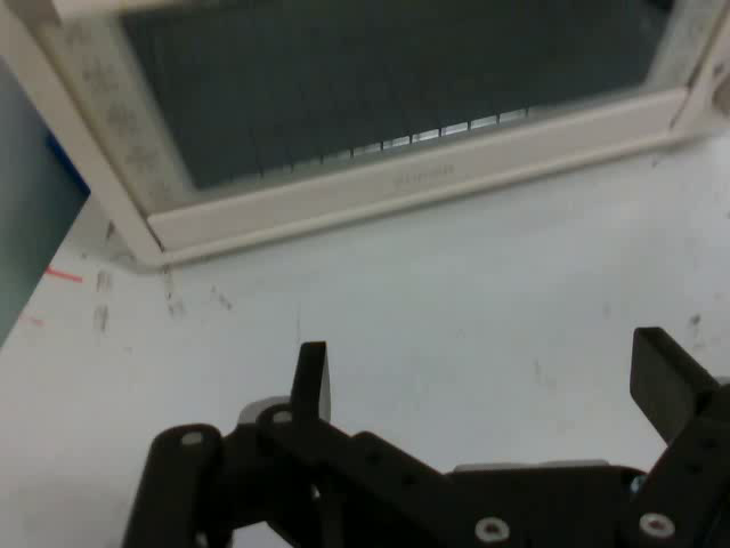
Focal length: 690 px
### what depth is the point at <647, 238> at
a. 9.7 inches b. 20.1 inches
b. 20.1 inches

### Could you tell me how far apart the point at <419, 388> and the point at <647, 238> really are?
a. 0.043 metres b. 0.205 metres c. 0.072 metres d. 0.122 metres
b. 0.205 metres

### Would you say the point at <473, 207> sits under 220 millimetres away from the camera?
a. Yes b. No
b. No

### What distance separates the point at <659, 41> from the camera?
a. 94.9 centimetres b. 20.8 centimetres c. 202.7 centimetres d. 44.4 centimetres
d. 44.4 centimetres

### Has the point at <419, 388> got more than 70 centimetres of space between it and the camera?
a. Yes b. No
b. No

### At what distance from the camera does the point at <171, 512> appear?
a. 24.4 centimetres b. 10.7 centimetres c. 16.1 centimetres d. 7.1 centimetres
b. 10.7 centimetres

